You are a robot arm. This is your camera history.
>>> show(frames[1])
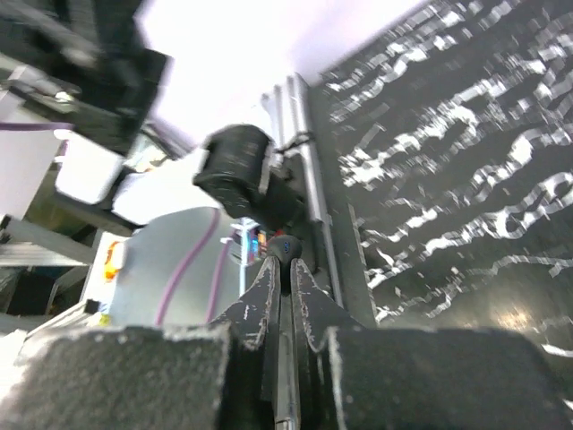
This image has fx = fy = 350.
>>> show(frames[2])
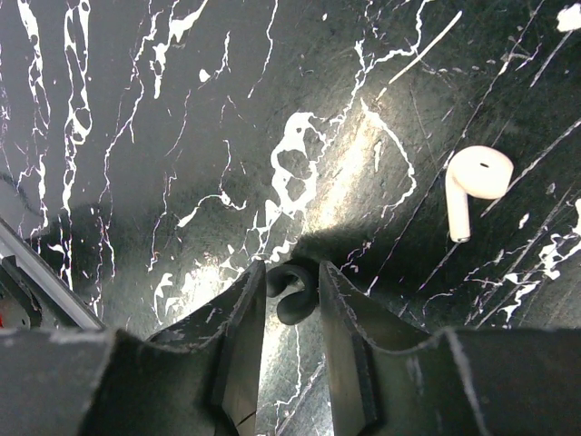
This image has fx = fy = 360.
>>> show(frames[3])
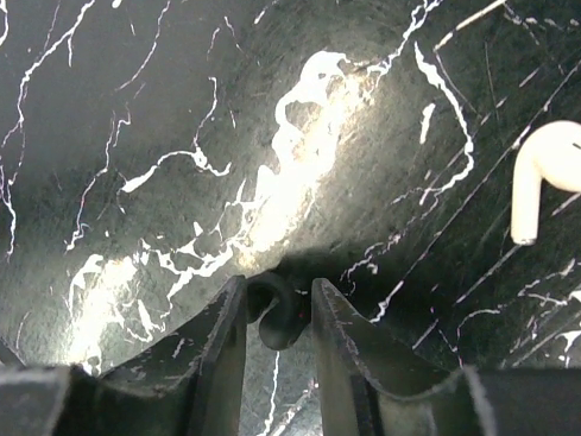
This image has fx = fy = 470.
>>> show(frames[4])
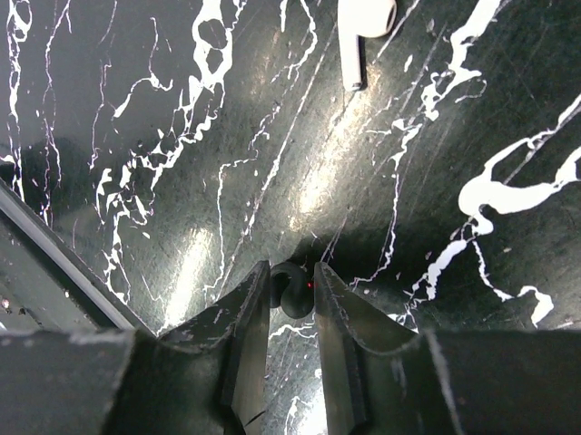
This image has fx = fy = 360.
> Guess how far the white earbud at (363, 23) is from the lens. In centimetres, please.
about 11.1 centimetres
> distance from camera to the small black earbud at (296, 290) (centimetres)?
about 15.0 centimetres
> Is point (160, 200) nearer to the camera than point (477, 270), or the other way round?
point (477, 270)
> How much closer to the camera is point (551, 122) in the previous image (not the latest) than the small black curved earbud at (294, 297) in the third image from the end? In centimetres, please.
4.3 centimetres
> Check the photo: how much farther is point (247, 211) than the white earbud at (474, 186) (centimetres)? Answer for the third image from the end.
about 6.1 centimetres
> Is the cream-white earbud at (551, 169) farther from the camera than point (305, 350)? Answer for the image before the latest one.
no
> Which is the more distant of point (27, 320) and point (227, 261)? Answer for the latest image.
point (27, 320)
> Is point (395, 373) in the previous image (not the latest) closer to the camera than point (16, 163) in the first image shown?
yes
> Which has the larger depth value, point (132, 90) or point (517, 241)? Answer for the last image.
point (132, 90)
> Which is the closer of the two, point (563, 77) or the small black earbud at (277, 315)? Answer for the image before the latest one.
point (563, 77)
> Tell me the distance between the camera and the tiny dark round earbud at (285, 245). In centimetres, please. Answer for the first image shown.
about 15.1 centimetres
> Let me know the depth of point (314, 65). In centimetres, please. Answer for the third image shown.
about 14.3 centimetres
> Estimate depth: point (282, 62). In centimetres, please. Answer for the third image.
about 14.7 centimetres
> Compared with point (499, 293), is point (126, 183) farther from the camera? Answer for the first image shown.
yes
